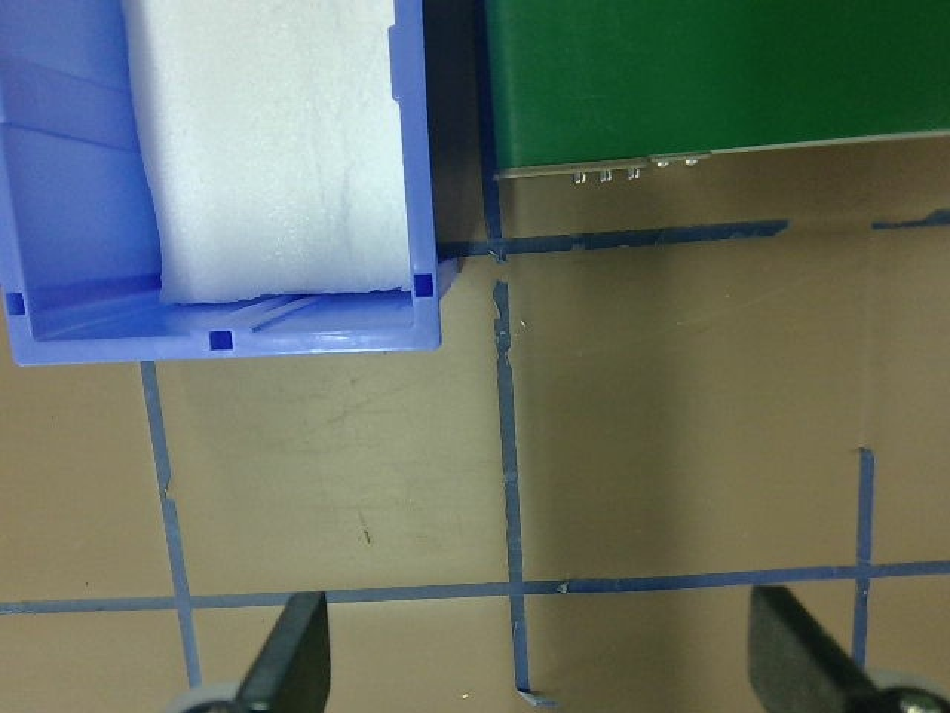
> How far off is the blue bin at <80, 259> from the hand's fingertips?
31 centimetres away.
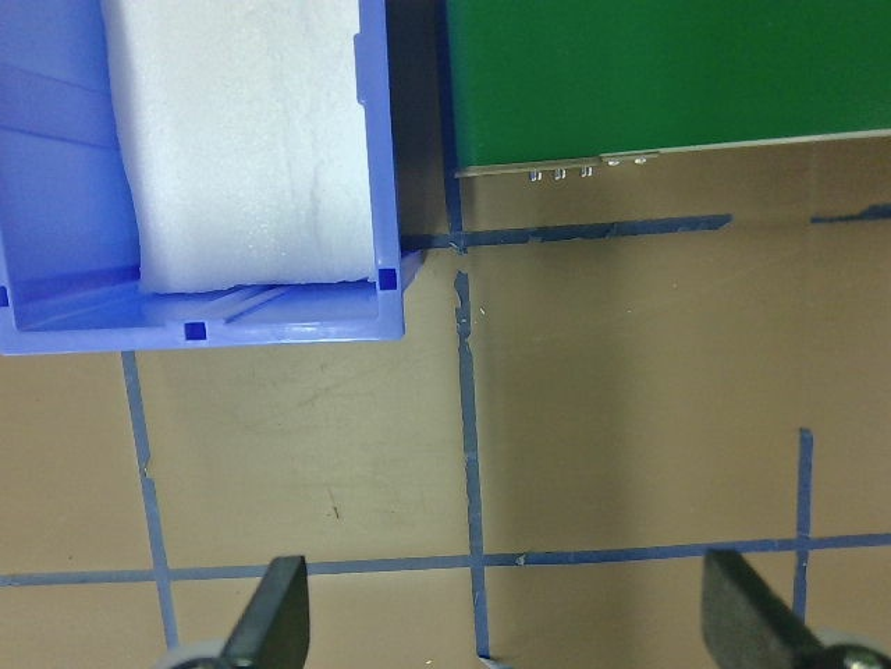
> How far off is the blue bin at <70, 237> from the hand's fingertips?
32 centimetres away.
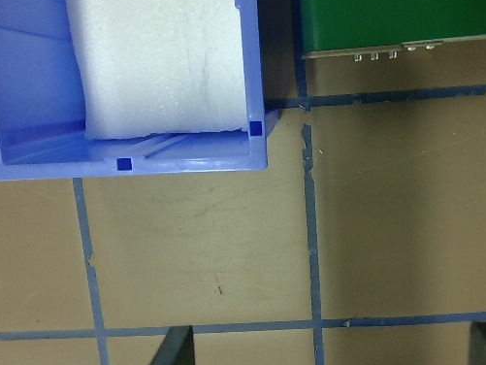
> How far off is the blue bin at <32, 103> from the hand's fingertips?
31 centimetres away.
